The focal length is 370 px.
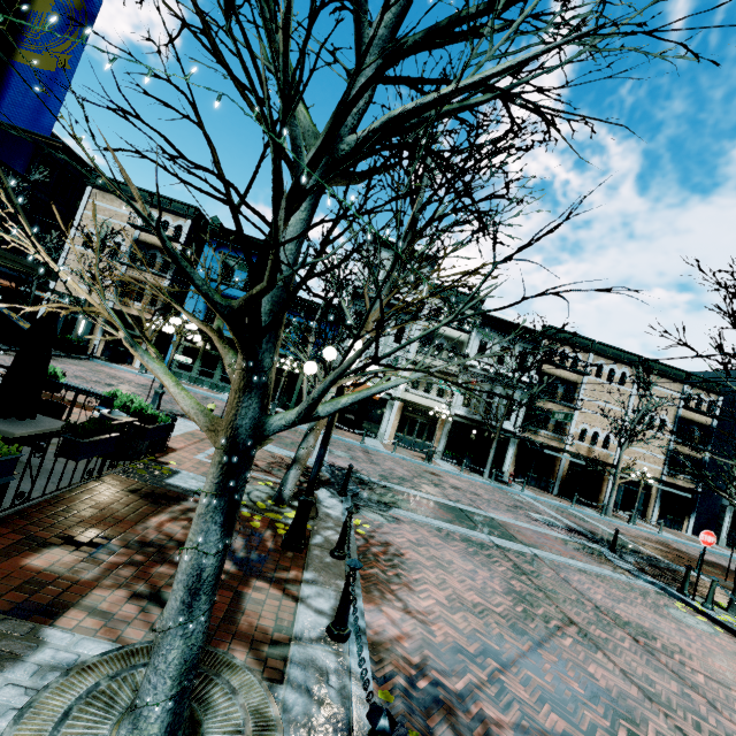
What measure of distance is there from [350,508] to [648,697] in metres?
5.03

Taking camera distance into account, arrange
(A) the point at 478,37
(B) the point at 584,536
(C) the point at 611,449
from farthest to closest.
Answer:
(C) the point at 611,449
(B) the point at 584,536
(A) the point at 478,37

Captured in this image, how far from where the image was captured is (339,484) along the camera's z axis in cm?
1148

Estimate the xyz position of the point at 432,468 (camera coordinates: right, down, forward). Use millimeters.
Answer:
(3835, 5939, 21719)

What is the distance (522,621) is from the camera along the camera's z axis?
6.40 meters

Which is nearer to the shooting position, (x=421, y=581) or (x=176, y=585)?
(x=176, y=585)

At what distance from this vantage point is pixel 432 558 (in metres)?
7.99

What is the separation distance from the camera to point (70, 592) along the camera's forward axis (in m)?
3.77

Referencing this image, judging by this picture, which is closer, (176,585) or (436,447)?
(176,585)

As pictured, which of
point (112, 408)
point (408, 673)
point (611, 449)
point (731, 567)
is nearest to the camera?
point (408, 673)

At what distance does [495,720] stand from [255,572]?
332 cm

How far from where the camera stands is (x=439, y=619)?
5.65m

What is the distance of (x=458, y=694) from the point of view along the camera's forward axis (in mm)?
4203

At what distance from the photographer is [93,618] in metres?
3.55

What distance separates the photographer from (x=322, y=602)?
16.1 feet

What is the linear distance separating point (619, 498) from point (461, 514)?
2245cm

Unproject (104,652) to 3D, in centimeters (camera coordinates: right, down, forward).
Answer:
(-227, 245, 317)

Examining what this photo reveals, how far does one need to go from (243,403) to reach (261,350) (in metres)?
0.40

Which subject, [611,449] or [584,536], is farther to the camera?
[611,449]

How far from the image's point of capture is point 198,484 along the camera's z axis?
7.63 meters

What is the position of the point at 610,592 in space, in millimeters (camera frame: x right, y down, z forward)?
(6146, 5708, 9344)

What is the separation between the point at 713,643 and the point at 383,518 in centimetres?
767

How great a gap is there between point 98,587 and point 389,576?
172 inches
